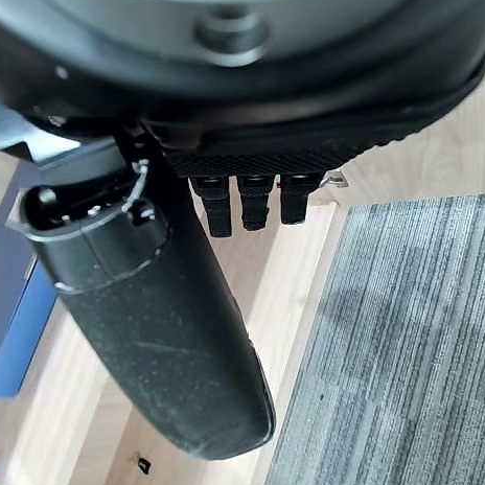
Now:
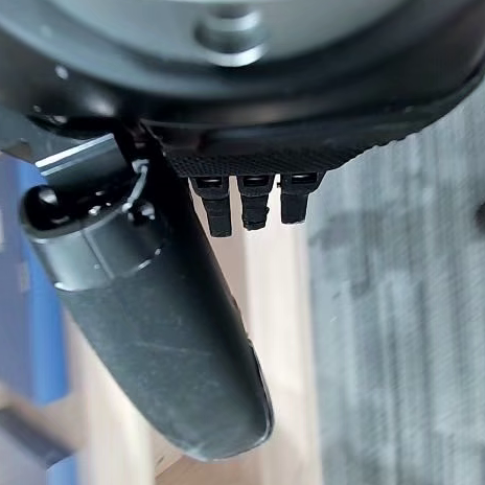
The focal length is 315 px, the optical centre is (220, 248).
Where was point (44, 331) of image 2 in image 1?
[22, 325]
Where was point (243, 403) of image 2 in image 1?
on the gripper
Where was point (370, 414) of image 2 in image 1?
out of view
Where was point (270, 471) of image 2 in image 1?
out of view
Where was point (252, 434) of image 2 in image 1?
on the gripper
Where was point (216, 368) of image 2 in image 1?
on the gripper
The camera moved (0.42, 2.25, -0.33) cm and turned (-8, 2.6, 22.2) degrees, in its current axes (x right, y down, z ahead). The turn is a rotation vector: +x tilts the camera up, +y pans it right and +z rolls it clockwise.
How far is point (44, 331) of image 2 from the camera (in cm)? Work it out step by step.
Same point in image 1: (22, 325)
Lens distortion: small
With the camera's turn undone = (22, 325) rotated by (8, -2.6, -22.2) degrees = (46, 352)
Shift in y = 352 - 331 = 21 px
Pixels from centre = 352 - 248 = 104 px
Depth = (focal length · move down - pixels from centre · move ahead) / shift = (315 · 2.25 - 104 · (-0.33)) / 21 = (708.75 - (-34.32)) / 21 = 743.07 / 21 = 35.4 cm
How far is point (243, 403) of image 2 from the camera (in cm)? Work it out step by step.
Same point in image 1: it moves with the camera, so can't triangulate
Depth by eye ≈ 9.3 cm
